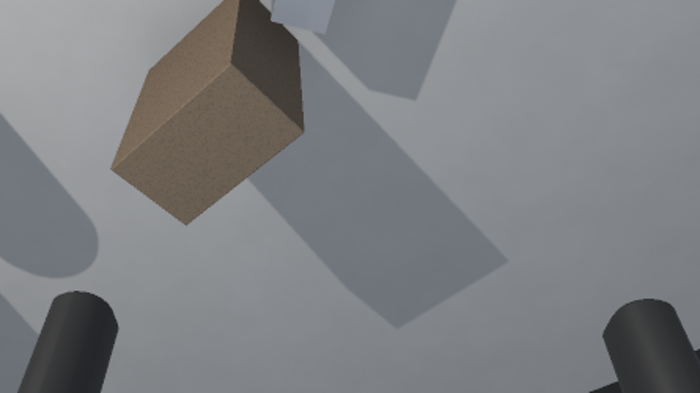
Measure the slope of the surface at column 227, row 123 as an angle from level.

0°

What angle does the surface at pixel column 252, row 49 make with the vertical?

0°

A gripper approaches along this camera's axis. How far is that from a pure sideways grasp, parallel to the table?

53°

